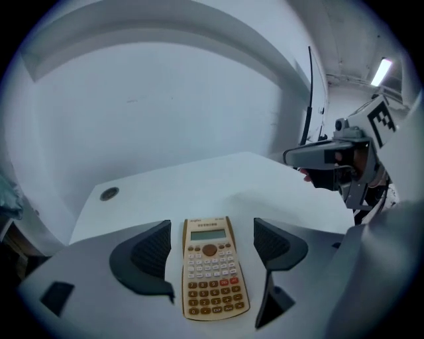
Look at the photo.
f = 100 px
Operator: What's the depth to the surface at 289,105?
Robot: Approximately 86.1cm.
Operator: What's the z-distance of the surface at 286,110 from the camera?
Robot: Approximately 86.3cm.
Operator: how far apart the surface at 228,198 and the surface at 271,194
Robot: Approximately 13.6cm.
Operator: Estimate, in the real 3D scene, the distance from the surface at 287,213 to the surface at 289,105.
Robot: Approximately 128.3cm.
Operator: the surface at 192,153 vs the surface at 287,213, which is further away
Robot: The surface at 192,153.
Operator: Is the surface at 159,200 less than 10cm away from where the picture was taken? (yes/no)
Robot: No.
